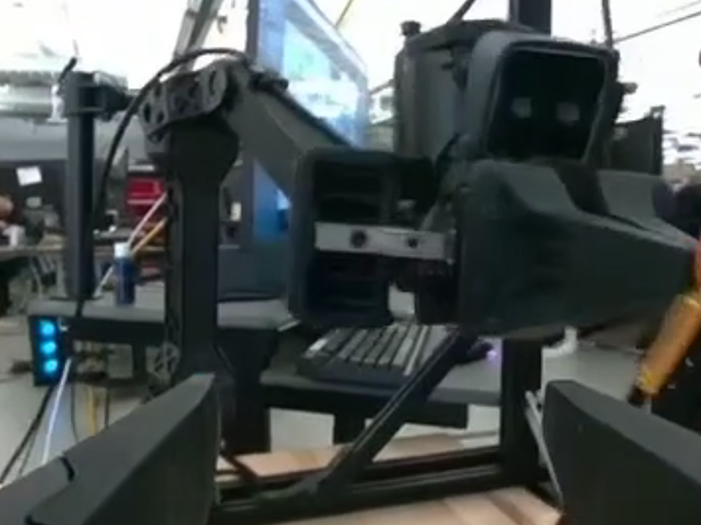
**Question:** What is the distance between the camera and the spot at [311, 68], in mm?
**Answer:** About 1112 mm

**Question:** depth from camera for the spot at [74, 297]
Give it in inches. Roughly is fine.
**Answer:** About 44 in

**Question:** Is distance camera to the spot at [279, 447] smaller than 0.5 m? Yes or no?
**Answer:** No

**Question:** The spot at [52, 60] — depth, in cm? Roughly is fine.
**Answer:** About 460 cm

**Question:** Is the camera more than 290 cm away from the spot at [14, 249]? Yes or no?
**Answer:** Yes

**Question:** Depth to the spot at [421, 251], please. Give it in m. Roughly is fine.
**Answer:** About 0.23 m

